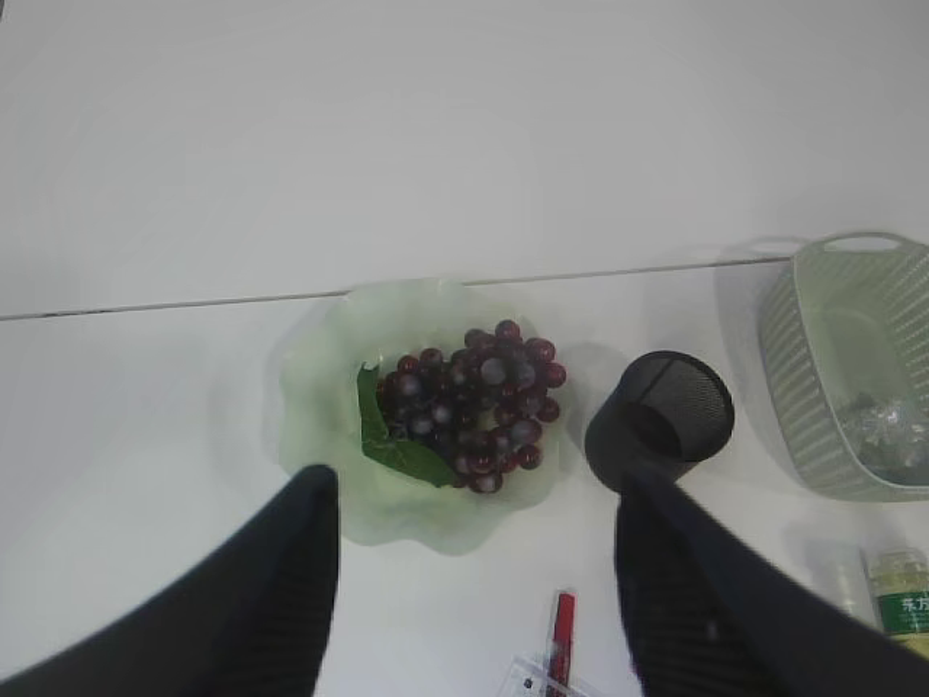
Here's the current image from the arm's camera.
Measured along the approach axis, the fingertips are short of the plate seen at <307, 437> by 36 centimetres.
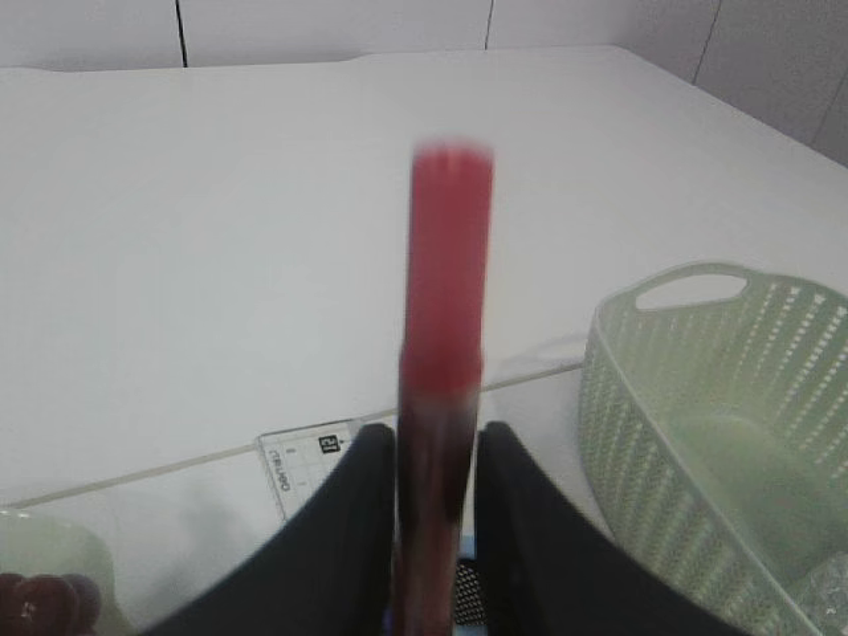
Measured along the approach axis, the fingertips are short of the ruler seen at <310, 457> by 19 centimetres.
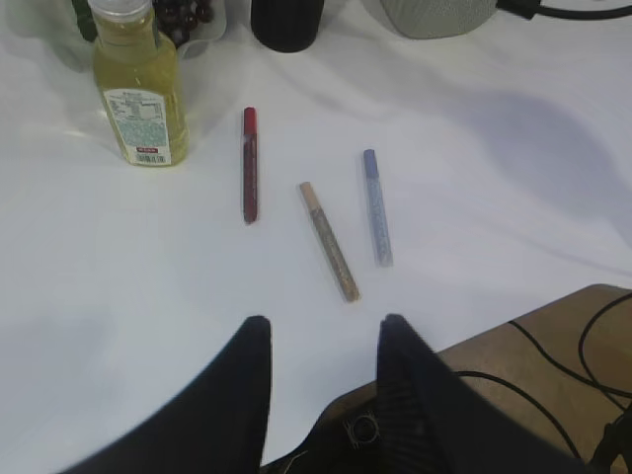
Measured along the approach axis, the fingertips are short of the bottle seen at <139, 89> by 28 centimetres.
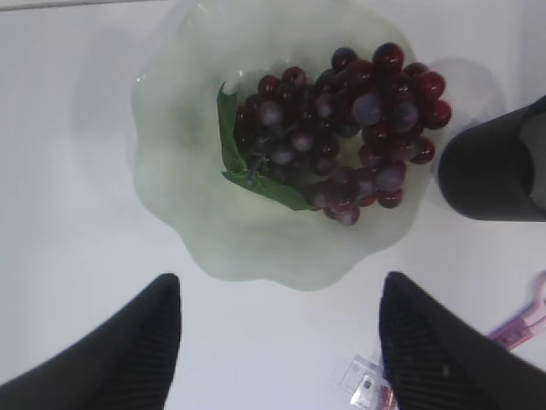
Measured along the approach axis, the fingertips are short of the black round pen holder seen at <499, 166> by 16 centimetres.
